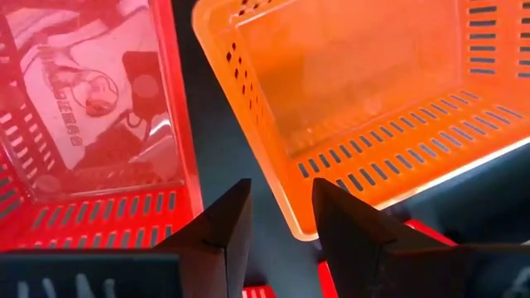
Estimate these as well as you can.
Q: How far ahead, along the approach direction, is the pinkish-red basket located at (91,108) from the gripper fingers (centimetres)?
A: 4.0 centimetres
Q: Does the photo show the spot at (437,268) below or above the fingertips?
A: below
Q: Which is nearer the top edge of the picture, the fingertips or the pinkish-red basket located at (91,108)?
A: the pinkish-red basket located at (91,108)
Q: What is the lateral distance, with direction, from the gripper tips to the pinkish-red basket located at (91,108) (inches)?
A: left: 3.9 inches
